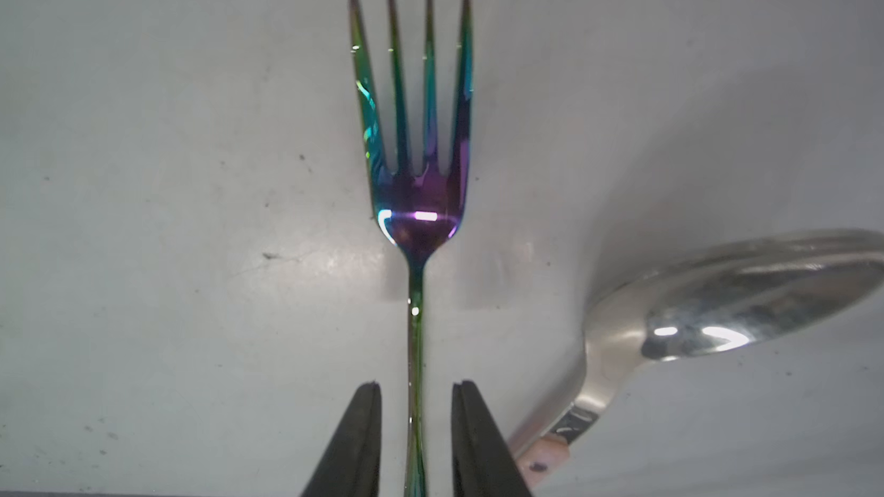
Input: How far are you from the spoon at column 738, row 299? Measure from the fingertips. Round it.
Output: About 8 centimetres.
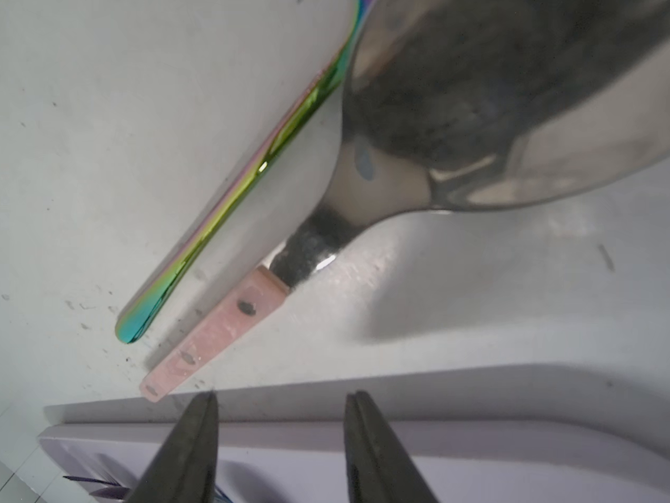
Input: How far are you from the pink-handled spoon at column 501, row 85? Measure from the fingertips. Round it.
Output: About 9 centimetres.
